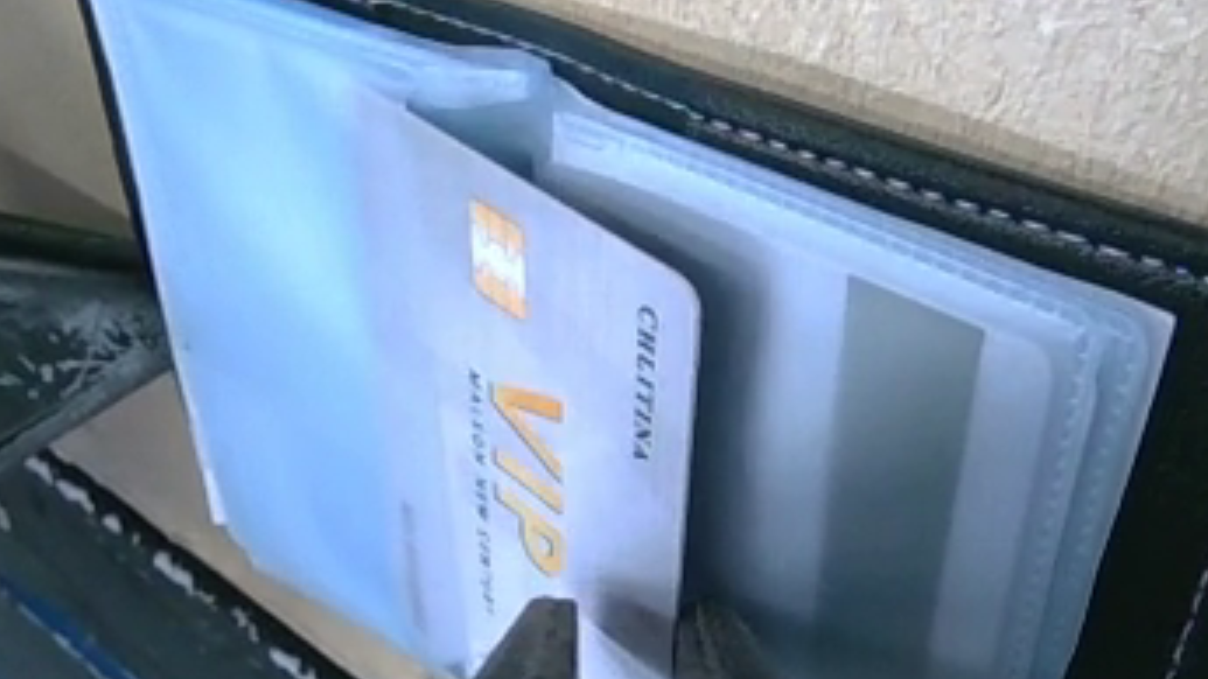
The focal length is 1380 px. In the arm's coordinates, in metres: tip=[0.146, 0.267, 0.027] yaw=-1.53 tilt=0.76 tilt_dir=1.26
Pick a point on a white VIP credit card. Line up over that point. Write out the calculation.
White VIP credit card: pixel (547, 460)
Spot straight below the gripper: (663, 596)
Error right in the picture ~ -0.018 m
Error up in the picture ~ 0.010 m
Picture right, in the arm's axes = (cos(yaw), sin(yaw)) = (cos(-1.53), sin(-1.53)) = (0.041, -0.999)
Picture up, in the arm's axes = (-sin(yaw), cos(yaw)) = (0.999, 0.041)
Move = error right * picture right + error up * picture up = -0.018 * (0.041, -0.999) + 0.010 * (0.999, 0.041) = (0.009, 0.018) m
New position = tip + move = (0.146, 0.267) + (0.009, 0.018) = (0.155, 0.285) m
Distance to move = sqrt(0.009**2 + 0.018**2) = 0.02012 m
Lined up before moving (within 0.02 m)? 0.02012 >= 0.02, so no
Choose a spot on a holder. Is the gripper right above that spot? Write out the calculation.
Holder: pixel (1178, 495)
Spot straight below the gripper: (663, 596)
Error right in the picture ~ 0.048 m
Error up in the picture ~ 0.035 m
Picture right, in the arm's axes = (cos(yaw), sin(yaw)) = (cos(-1.53), sin(-1.53)) = (0.041, -0.999)
Picture up, in the arm's axes = (-sin(yaw), cos(yaw)) = (0.999, 0.041)
Move = error right * picture right + error up * picture up = 0.048 * (0.041, -0.999) + 0.035 * (0.999, 0.041) = (0.037, -0.047) m
New position = tip + move = (0.146, 0.267) + (0.037, -0.047) = (0.183, 0.220) m
Distance to move = sqrt(0.037**2 + (-0.047)**2) = 0.060 m
Lined up (within 0.02 m)? 0.060 >= 0.02, so no
